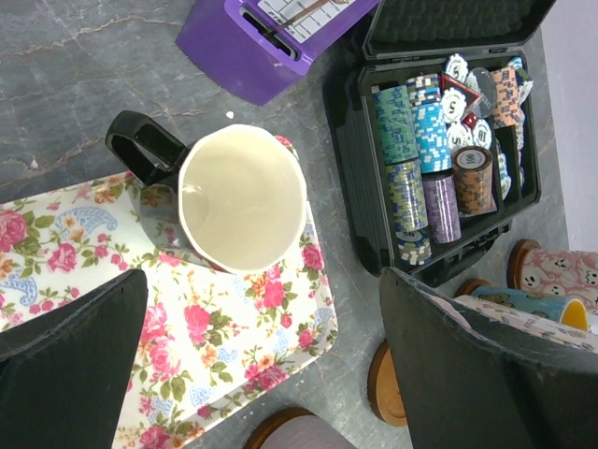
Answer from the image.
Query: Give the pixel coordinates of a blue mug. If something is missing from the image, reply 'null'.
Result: (x=532, y=304)
